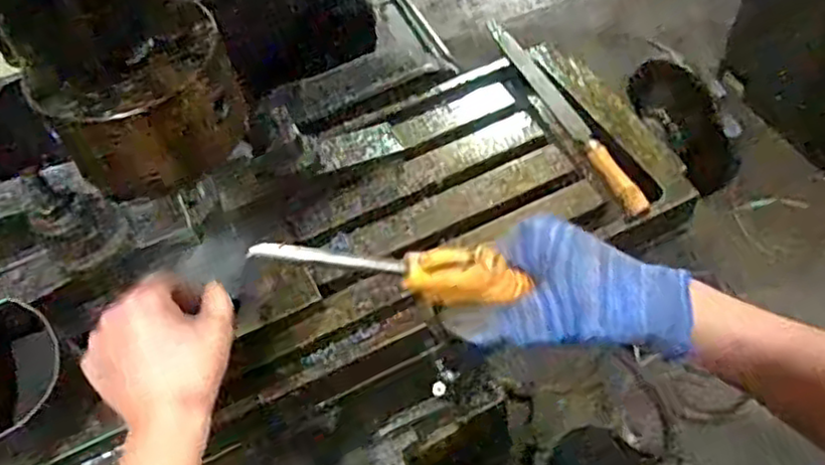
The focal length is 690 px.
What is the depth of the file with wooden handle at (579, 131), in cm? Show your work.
Edges: (486, 26), (643, 214)
Actual span ≈ 23.5 cm
Apparent span = √((643 − 486)² + (214 − 26)²) = 245 px
Depth = focal length × actual span ÷ apparent span = 690 × 23.5 ÷ 245 = 66.2 cm
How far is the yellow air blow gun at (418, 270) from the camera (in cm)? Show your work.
Edges: (249, 256), (504, 258)
Actual span ≈ 12.5 cm
Apparent span = √((504 − 249)² + (258 − 256)²) = 255 px
Depth = focal length × actual span ÷ apparent span = 690 × 12.5 ÷ 255 = 33.8 cm
